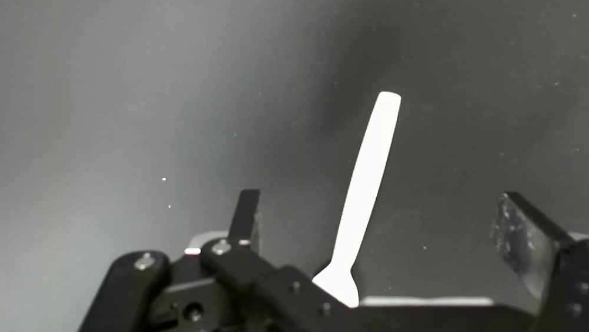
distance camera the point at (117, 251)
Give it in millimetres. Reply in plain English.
Looking through the camera, the point at (117, 251) is about 234 mm away.

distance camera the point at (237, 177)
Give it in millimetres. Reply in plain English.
Looking through the camera, the point at (237, 177) is about 213 mm away.

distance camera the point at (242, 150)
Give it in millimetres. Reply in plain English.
Looking through the camera, the point at (242, 150) is about 207 mm away.

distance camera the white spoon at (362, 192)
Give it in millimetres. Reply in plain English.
Looking through the camera, the white spoon at (362, 192) is about 212 mm away.

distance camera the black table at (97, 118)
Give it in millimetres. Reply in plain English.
Looking through the camera, the black table at (97, 118) is about 204 mm away.

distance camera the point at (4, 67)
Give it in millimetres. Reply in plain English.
Looking through the camera, the point at (4, 67) is about 197 mm away.

